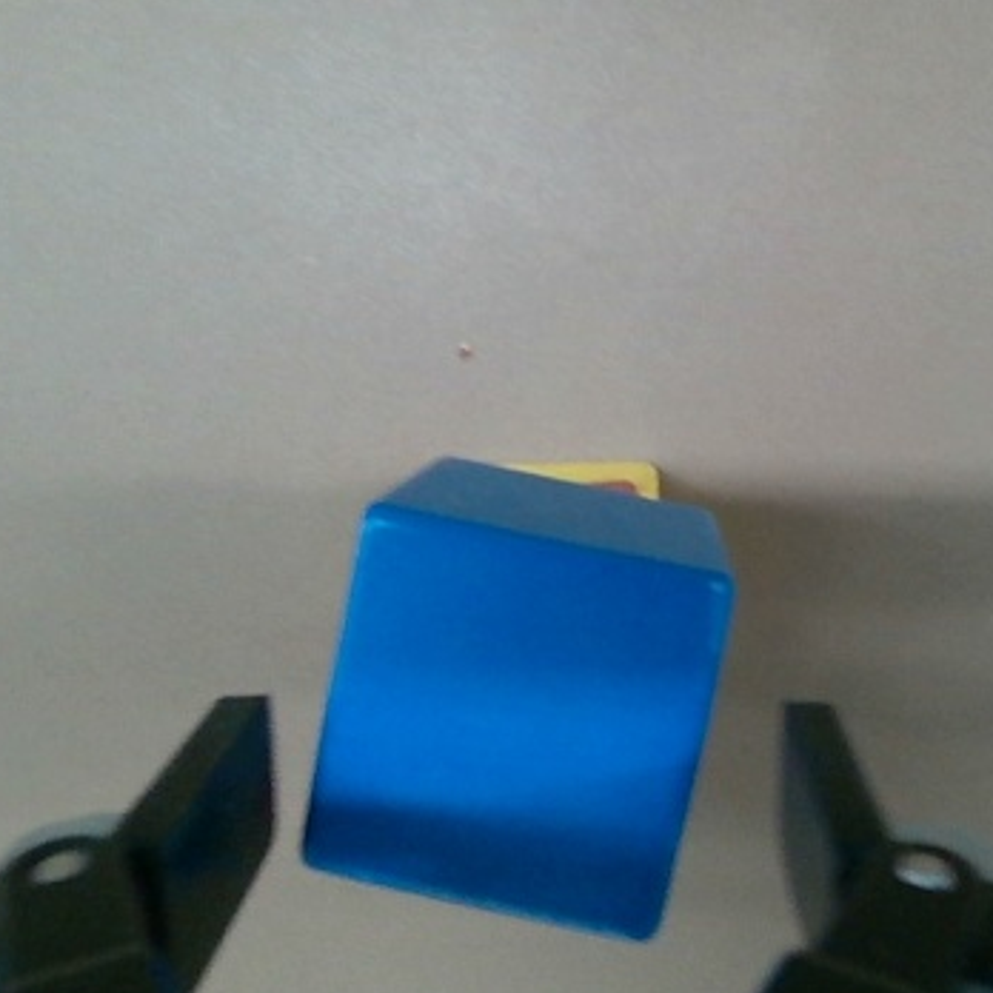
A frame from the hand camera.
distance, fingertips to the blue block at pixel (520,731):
16mm
